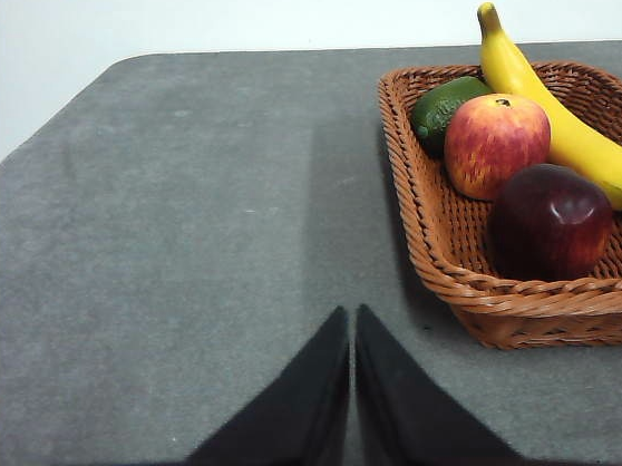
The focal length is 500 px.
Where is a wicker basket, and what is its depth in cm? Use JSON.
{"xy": [434, 233], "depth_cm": 24.1}
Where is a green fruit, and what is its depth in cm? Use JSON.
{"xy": [445, 108], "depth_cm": 38.4}
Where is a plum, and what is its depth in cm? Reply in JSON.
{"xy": [551, 221], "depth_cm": 25.7}
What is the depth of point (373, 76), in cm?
61.5
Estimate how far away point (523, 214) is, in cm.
26.8
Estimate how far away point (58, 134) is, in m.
0.484
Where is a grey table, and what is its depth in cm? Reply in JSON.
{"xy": [190, 221], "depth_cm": 36.1}
